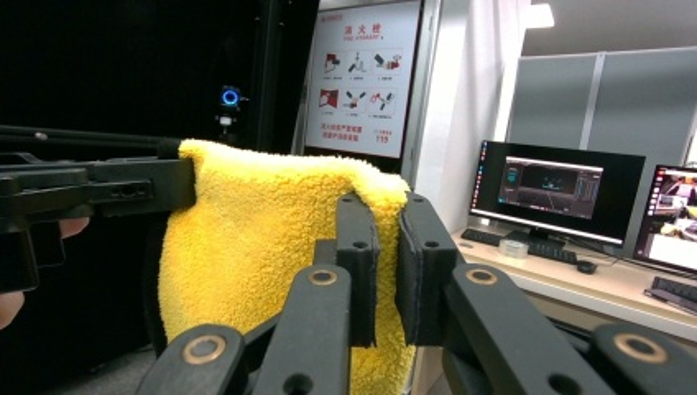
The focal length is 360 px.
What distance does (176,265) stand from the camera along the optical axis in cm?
17.3

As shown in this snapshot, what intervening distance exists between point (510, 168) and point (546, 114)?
360 millimetres

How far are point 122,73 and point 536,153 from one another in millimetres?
1608

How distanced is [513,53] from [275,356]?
2.091 metres

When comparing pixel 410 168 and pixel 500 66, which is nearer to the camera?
pixel 410 168

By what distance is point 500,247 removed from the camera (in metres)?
1.370

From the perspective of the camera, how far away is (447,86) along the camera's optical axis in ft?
4.294

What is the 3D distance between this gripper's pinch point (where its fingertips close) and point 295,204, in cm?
4.4

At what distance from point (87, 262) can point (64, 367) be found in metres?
0.433

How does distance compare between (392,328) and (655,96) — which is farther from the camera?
(655,96)

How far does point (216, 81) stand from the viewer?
142.7cm

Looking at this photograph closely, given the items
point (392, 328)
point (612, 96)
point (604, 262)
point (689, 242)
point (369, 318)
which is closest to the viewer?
point (369, 318)

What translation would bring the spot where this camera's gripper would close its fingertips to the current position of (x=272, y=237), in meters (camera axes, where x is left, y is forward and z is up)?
(0.040, 0.036, -0.010)

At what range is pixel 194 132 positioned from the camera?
140.8 centimetres

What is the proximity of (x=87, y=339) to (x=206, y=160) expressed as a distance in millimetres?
1670

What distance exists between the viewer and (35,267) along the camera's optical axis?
152mm

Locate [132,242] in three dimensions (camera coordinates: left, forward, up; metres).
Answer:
(0.868, 1.431, -0.184)

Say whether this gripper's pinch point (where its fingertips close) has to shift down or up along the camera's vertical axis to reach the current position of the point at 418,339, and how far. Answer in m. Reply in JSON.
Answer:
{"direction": "down", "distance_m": 0.028}

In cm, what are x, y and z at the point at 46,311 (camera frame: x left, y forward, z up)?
(106.8, 125.8, -40.7)

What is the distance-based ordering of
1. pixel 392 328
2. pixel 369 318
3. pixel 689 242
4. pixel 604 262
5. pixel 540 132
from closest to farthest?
pixel 369 318 < pixel 392 328 < pixel 689 242 < pixel 604 262 < pixel 540 132

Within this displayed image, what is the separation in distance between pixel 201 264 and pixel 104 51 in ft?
4.104

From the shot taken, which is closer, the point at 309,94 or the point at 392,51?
the point at 392,51

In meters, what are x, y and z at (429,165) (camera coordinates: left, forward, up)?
(-0.313, 1.367, 0.121)

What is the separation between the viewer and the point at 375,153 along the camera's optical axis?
148.9 cm

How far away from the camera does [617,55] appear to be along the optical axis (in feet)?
4.953

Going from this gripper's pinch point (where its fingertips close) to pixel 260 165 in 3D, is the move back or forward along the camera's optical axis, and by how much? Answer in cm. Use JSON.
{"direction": "forward", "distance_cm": 5.3}

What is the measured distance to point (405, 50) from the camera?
1378 mm
